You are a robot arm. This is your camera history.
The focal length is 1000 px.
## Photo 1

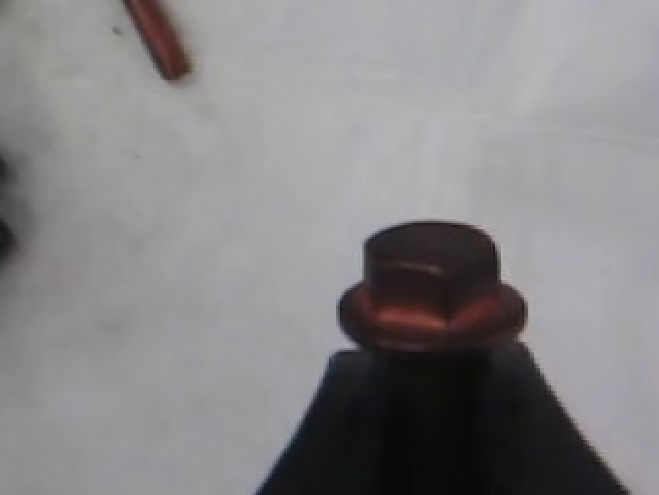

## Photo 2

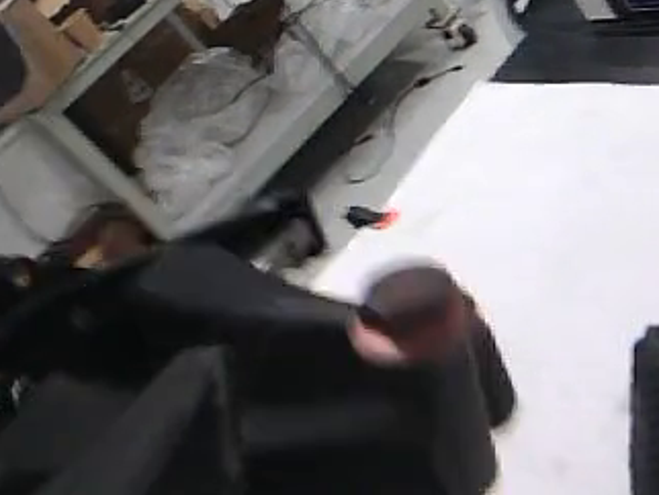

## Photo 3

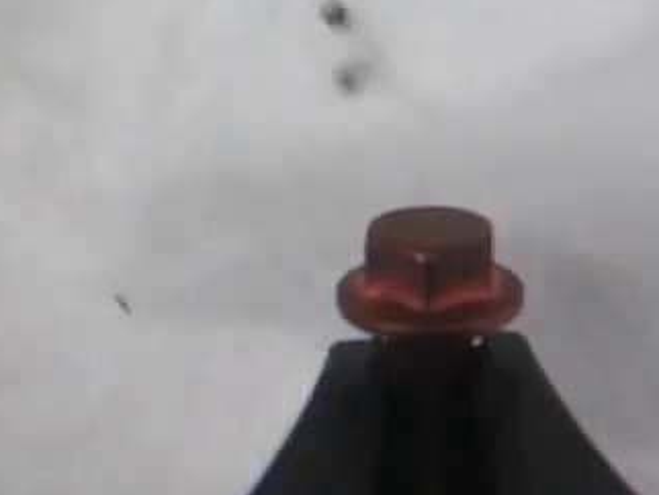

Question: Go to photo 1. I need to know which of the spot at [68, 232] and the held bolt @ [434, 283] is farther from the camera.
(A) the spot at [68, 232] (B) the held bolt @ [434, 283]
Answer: A

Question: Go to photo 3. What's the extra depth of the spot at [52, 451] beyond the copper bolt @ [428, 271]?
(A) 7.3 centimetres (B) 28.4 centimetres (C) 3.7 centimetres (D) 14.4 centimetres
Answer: A

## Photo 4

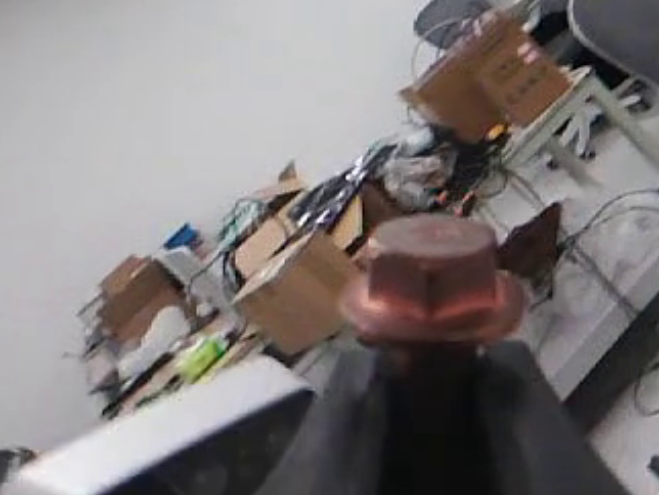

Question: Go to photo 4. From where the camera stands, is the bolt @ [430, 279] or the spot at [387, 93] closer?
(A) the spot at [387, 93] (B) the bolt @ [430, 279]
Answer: B

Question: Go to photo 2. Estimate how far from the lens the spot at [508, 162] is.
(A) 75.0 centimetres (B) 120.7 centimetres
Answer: A

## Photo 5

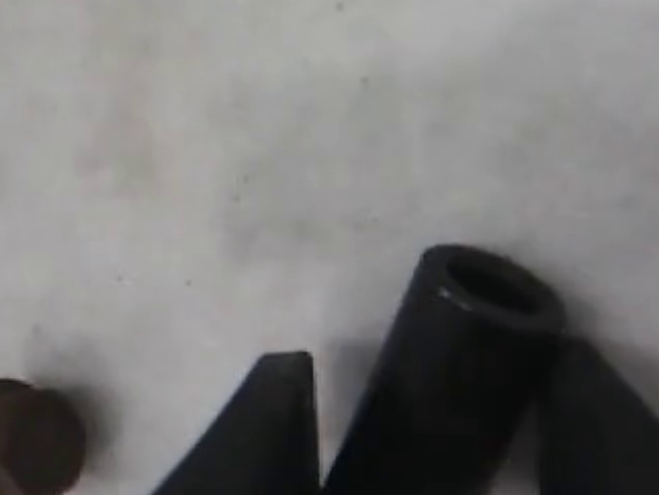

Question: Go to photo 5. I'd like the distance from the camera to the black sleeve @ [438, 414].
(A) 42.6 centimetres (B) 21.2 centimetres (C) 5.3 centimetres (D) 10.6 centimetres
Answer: D

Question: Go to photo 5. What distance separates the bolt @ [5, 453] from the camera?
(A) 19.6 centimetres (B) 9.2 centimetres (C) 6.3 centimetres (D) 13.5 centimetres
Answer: D

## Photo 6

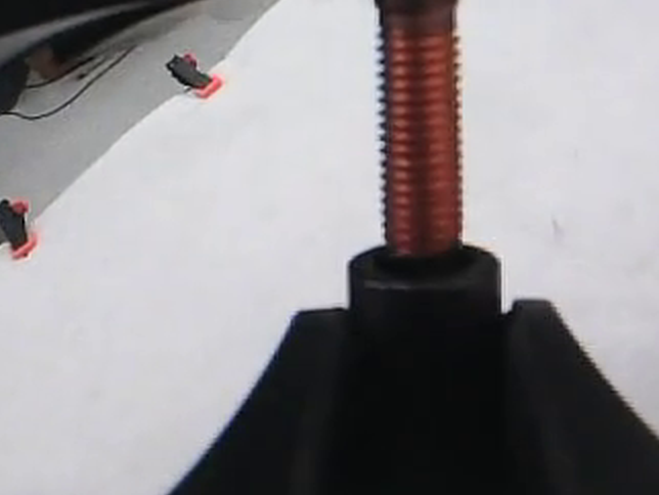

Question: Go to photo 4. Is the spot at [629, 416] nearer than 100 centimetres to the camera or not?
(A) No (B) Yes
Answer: A

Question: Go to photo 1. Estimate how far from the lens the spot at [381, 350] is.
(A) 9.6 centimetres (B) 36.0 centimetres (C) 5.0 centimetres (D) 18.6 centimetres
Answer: A

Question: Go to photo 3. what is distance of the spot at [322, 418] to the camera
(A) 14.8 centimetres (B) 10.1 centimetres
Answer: B

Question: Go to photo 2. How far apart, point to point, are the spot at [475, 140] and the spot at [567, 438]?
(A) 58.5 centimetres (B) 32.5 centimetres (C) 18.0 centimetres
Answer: B

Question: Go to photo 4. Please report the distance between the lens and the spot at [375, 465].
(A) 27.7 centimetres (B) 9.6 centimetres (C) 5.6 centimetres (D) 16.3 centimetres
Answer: B

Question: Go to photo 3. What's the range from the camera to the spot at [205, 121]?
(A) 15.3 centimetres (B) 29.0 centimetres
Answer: A

